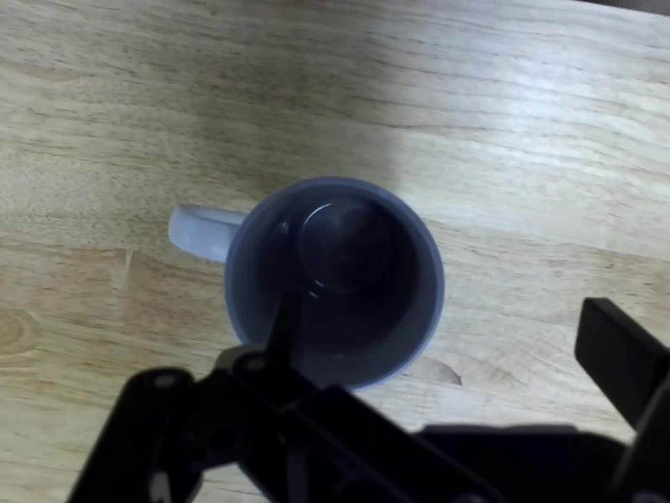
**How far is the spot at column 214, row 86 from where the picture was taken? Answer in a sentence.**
The spot at column 214, row 86 has a depth from the camera of 311 millimeters.

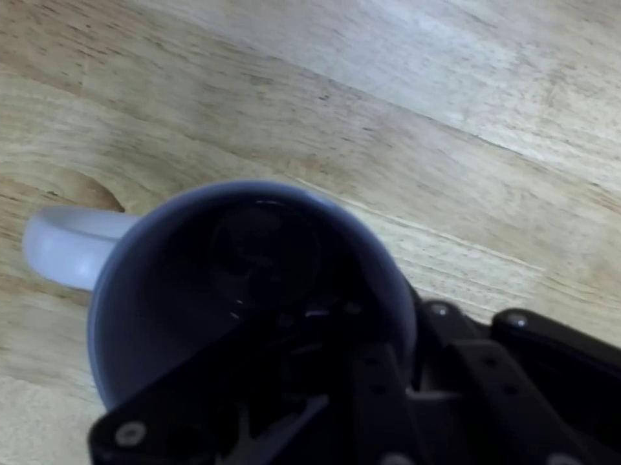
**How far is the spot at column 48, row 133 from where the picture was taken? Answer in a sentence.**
The spot at column 48, row 133 has a depth from the camera of 229 millimeters.

